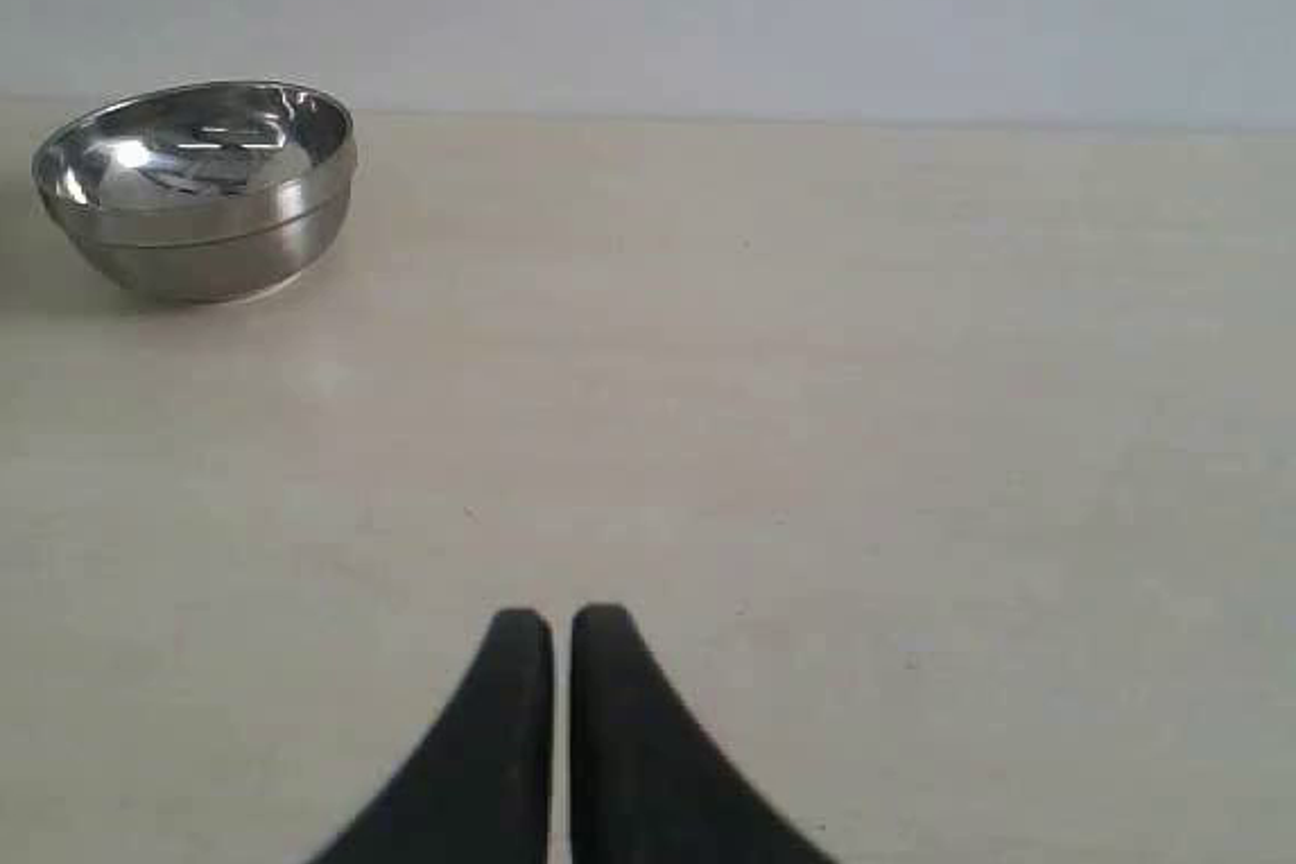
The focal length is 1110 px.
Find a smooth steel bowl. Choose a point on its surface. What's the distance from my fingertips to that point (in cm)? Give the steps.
Where the fingertips would meet: pixel (564, 681), depth ≈ 12.0 cm
Smooth steel bowl: pixel (188, 218), depth ≈ 46.1 cm
Ahead = object depth − fingertip depth = 46.1 − 12.0 = 34.1 cm
Right of the fingertips ≈ -15.6 cm
Down from the fingertips ≈ -10.1 cm
Straight-line distance = √(ahead² + right² + down²) = √(34.1² + (-15.6)² + (-10.1)²) = 38.8 cm
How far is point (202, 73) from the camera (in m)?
0.702
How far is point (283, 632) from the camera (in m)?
0.349
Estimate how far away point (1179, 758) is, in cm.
30.2
